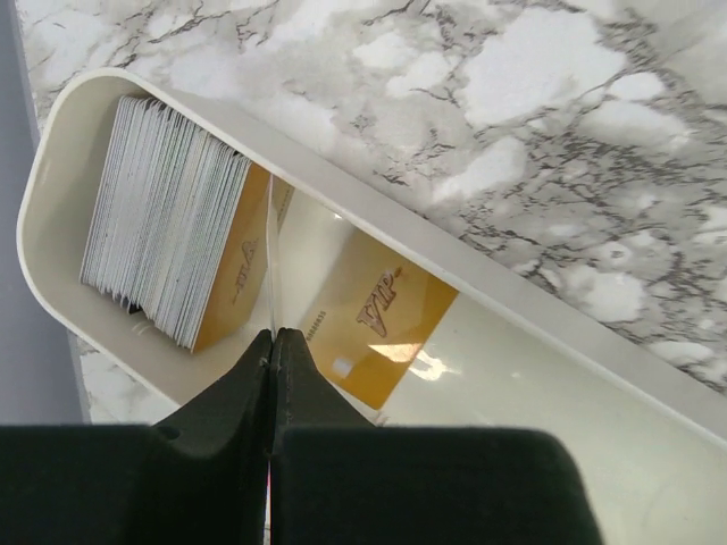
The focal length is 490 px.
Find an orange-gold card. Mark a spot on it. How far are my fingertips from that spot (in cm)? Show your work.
Where the fingertips would meet: at (277, 340), depth ≈ 14.9 cm
Orange-gold card: at (382, 303), depth ≈ 22.8 cm
Forward = object depth - fingertip depth = 22.8 - 14.9 = 7.9 cm
Right of the fingertips ≈ 4.5 cm
Down from the fingertips ≈ -0.7 cm
Total distance = √(forward² + right² + down²) = √(7.9² + 4.5² + (-0.7)²) = 9.1 cm
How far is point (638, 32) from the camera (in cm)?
18.0
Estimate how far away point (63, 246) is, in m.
0.215
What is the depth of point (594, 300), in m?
0.202
